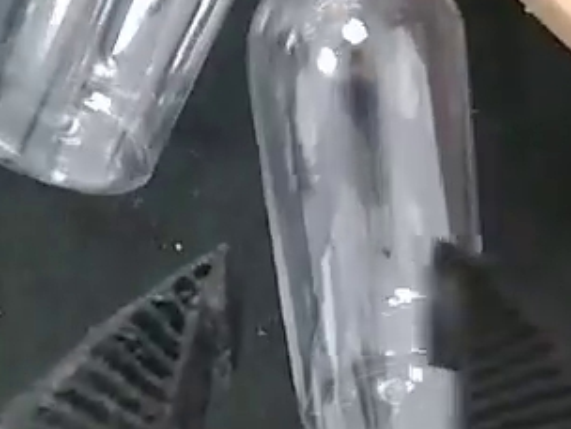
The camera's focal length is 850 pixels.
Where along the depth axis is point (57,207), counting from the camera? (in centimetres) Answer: about 19.5 centimetres
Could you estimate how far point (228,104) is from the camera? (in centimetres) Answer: about 18.7 centimetres
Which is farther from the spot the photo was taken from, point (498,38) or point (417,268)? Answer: point (498,38)
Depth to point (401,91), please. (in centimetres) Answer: about 15.1 centimetres
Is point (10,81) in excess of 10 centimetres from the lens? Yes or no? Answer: yes
